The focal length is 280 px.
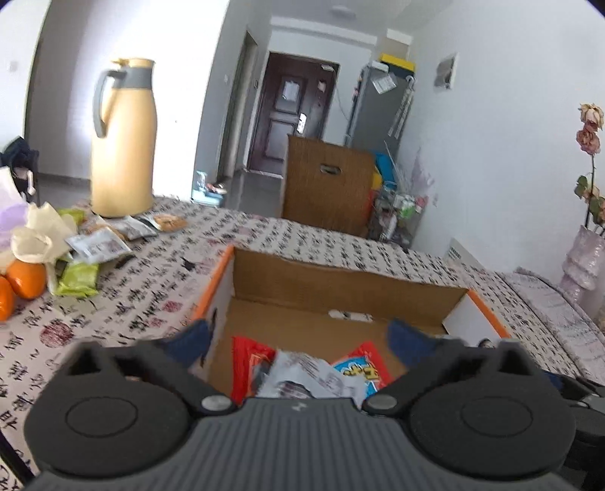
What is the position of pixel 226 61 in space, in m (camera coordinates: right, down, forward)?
(-0.773, -2.002, 2.409)

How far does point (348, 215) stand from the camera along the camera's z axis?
3.894ft

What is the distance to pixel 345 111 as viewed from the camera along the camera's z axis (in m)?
4.17

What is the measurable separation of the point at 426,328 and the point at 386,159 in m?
2.43

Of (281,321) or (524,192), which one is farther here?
(524,192)

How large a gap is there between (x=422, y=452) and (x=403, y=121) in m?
3.17

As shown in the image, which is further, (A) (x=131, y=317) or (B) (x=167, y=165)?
(B) (x=167, y=165)

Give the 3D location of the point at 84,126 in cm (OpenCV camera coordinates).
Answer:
(-244.6, -142.1, 227.6)

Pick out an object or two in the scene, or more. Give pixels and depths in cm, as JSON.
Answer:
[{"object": "yellow thermos jug", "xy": [123, 140], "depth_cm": 40.7}, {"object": "wooden chair", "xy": [325, 185], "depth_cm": 111.9}, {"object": "green packet", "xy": [78, 278], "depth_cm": 26.1}, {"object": "grey-white snack packet", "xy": [310, 378], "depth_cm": 18.2}, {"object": "open cardboard box", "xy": [340, 281], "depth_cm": 33.5}]

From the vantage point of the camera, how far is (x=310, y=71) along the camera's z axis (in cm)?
393.2

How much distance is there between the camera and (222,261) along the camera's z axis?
276mm

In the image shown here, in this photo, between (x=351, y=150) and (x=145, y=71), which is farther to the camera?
(x=351, y=150)

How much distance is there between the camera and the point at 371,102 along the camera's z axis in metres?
2.60

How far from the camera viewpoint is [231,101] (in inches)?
125.85

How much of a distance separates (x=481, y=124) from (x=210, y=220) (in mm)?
1591

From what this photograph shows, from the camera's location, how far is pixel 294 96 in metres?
4.13

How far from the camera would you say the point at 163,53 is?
199.1 cm

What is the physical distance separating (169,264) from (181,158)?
8.082 feet
